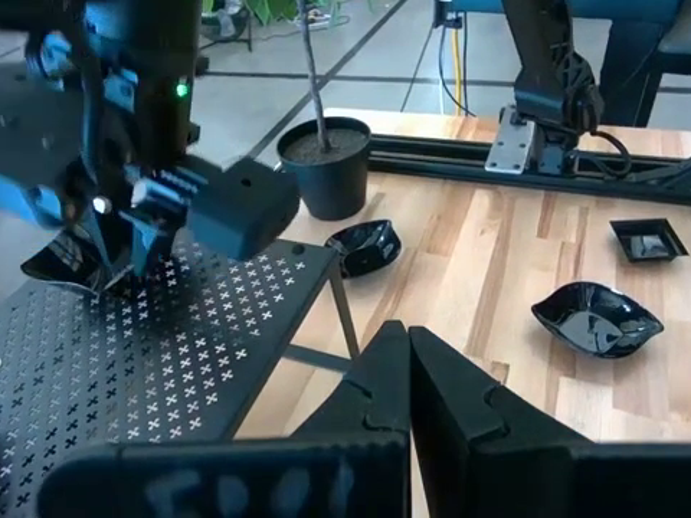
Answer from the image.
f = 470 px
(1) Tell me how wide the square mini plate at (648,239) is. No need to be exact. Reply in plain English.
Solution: The square mini plate at (648,239) measures 64 mm across.
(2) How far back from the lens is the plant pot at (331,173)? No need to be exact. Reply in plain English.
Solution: Seen from the camera, the plant pot at (331,173) lies at a depth of 560 mm.
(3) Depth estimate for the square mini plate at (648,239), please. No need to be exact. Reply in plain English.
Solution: The distance between the camera and the square mini plate at (648,239) comes out to 507 mm.
